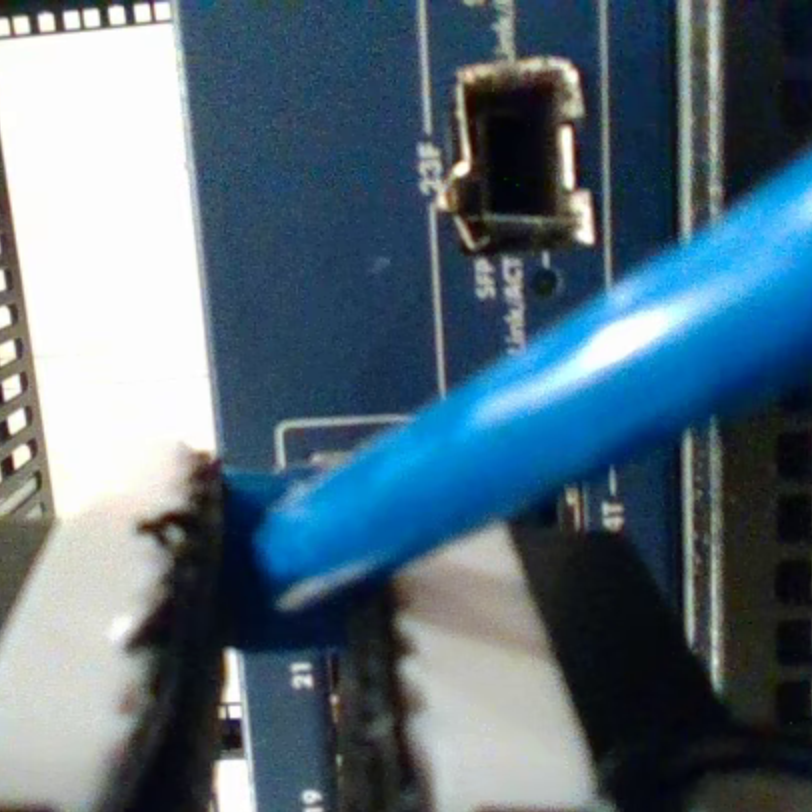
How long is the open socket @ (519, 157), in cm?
1.8 cm.
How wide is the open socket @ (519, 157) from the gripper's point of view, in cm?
1.1 cm.
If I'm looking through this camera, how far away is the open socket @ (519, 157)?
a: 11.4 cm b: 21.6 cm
a: 11.4 cm
